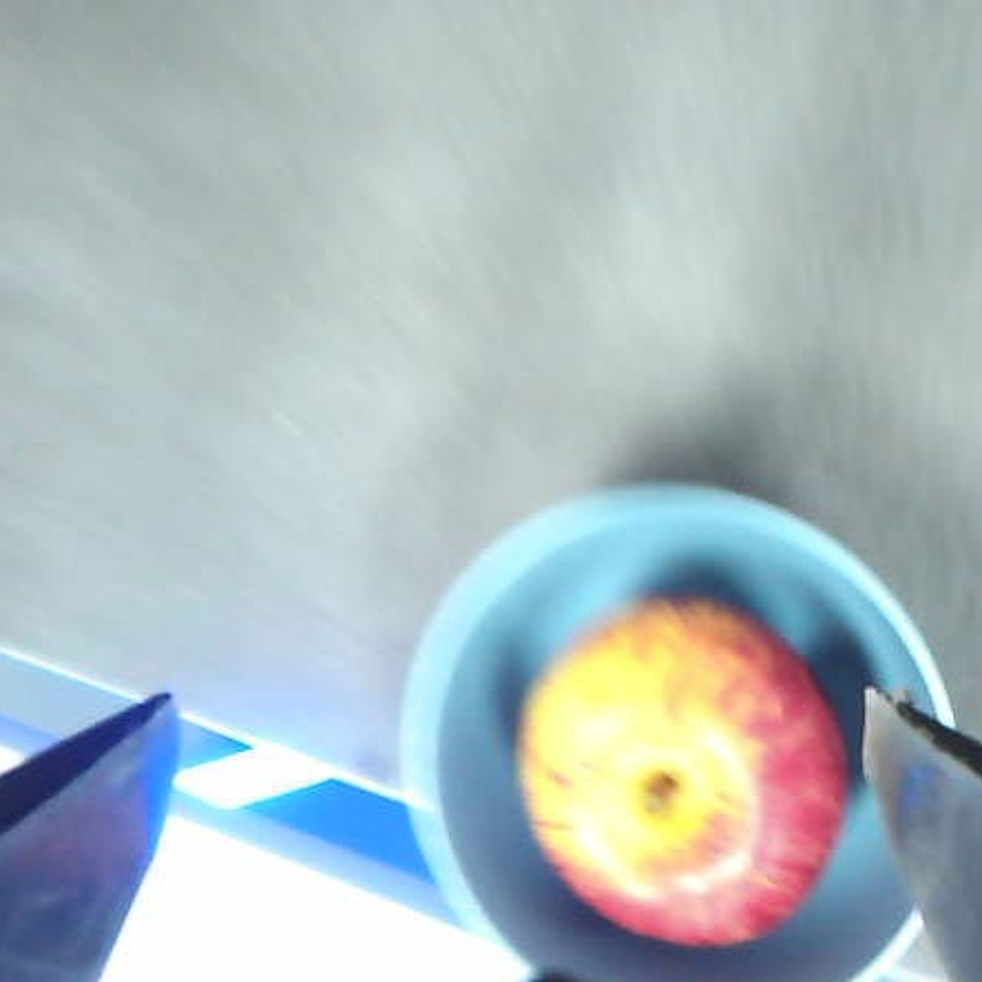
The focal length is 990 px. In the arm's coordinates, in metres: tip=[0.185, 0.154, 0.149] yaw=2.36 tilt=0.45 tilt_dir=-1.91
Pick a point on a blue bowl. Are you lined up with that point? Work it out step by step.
Blue bowl: pixel (465, 821)
Where the gripper would land: (612, 661)
Offset right in the picture ≈ -0.039 m
Offset up in the picture ≈ -0.042 m
Picture right, in the arm's axes = (cos(yaw), sin(yaw)) = (cos(2.36), sin(2.36)) = (-0.710, 0.704)
Picture up, in the arm's axes = (-sin(yaw), cos(yaw)) = (-0.704, -0.710)
Move = offset right · picture right + offset up · picture up = -0.039 · (-0.710, 0.704) + (-0.042) · (-0.704, -0.710) = (0.057, 0.002) m
Target = tip + move = (0.185, 0.154) + (0.057, 0.002) = (0.242, 0.156) m
Distance to move = √(0.057² + 0.002²) = 0.057 m
Lined up (within 0.02 m)? 0.057 ≥ 0.02, so no
